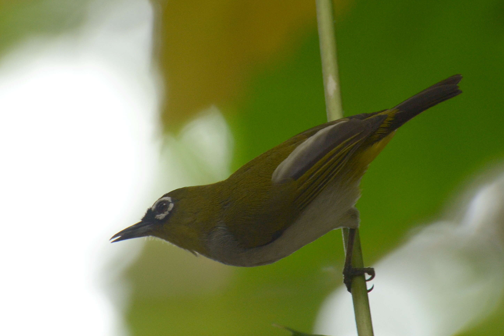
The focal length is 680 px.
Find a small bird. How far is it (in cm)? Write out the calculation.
Position in the image: (282, 190)
Edges: (113, 241), (458, 92)
Apparent size = sqrt((458 - 113)^2 + (241 - 92)^2) = 376 px
True size ≈ 11.0 cm
Depth = focal length * true size / apparent size = 680 * 11.0 / 376 = 19.9 cm
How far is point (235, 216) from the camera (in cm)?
20.0
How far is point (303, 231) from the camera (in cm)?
19.7
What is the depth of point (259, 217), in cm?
19.8
